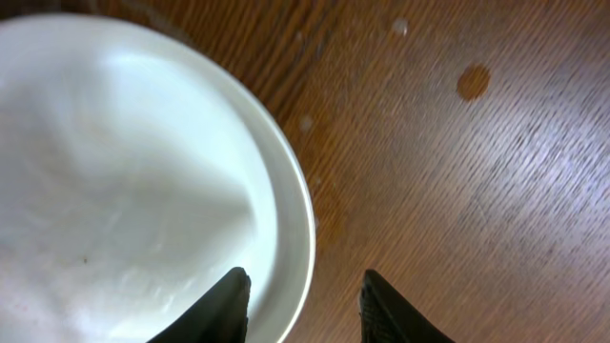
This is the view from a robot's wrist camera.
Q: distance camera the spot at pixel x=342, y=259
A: Roughly 0.163m.
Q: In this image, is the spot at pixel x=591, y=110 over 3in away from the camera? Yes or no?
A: Yes.
